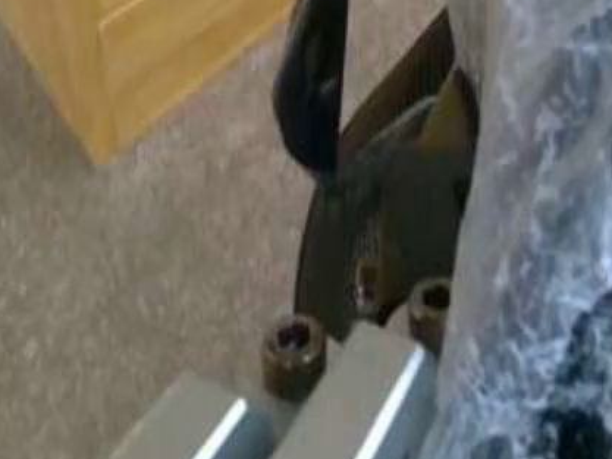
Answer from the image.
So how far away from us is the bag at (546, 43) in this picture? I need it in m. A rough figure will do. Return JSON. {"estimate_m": 0.09}
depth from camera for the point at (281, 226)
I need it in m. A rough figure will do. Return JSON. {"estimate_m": 0.43}
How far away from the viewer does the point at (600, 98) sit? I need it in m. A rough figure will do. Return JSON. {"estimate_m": 0.09}
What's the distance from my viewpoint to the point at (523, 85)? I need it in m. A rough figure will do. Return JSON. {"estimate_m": 0.09}
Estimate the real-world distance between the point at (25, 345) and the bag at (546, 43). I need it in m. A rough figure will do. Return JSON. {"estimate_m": 0.35}
